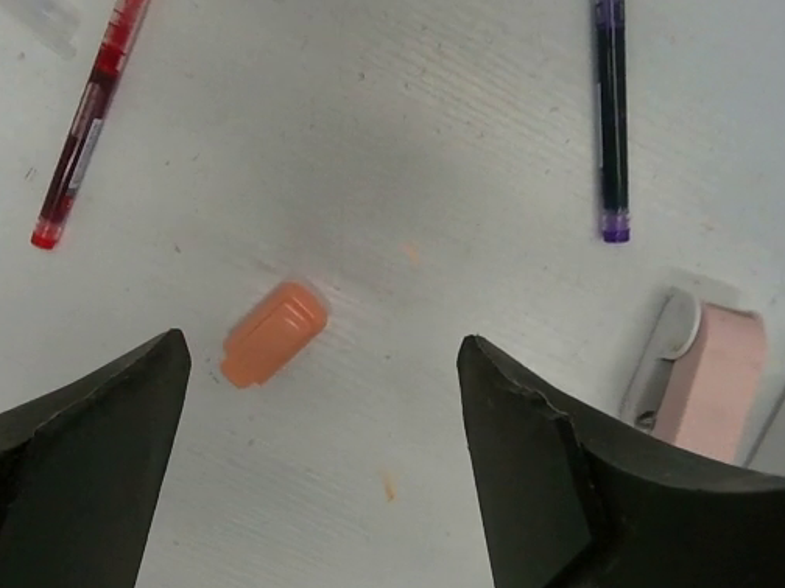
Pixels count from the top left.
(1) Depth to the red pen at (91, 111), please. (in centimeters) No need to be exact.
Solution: 23
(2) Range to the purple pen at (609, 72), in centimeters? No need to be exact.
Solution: 21
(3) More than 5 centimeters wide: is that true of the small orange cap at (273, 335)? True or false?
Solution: False
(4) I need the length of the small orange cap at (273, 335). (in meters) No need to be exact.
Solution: 0.05
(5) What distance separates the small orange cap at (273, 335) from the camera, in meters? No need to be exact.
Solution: 0.24
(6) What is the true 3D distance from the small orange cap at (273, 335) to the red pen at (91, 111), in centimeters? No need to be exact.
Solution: 11
